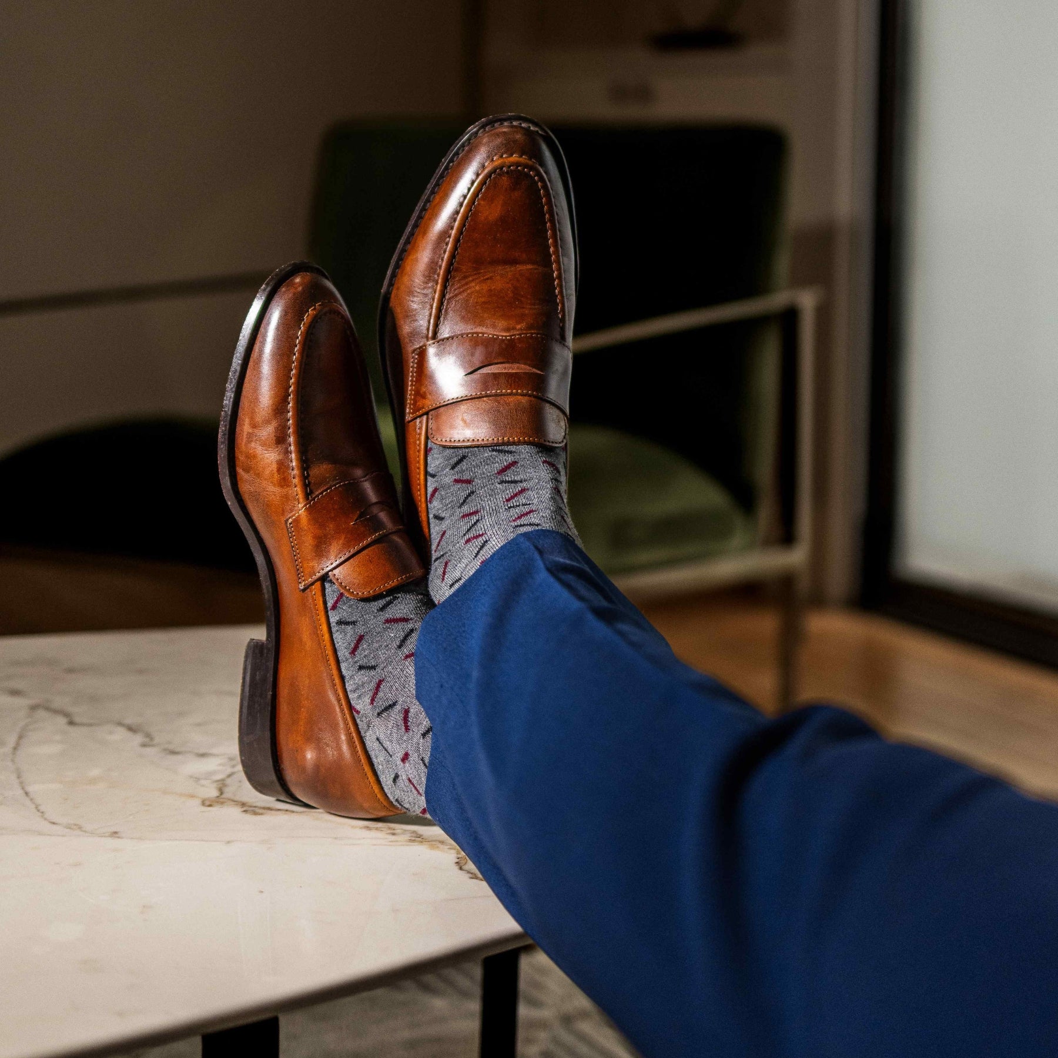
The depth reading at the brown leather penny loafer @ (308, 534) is 0.88 m.
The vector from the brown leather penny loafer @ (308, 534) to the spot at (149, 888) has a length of 0.20 m.
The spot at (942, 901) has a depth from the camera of 0.61 m.
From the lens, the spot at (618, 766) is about 0.66 m away.
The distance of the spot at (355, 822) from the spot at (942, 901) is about 0.33 m.
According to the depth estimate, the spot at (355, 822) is 0.86 m from the camera.
